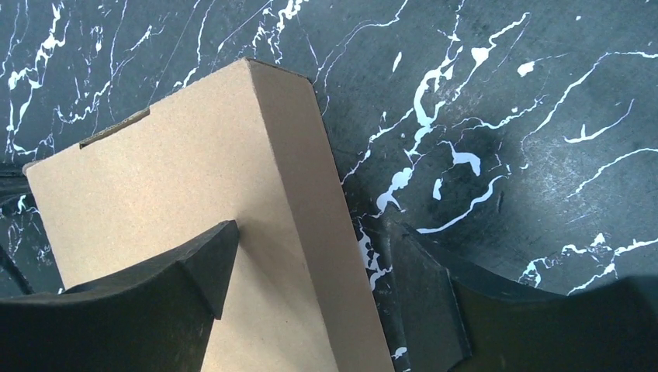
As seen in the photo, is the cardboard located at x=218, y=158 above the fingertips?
yes

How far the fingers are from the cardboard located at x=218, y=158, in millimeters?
52 mm

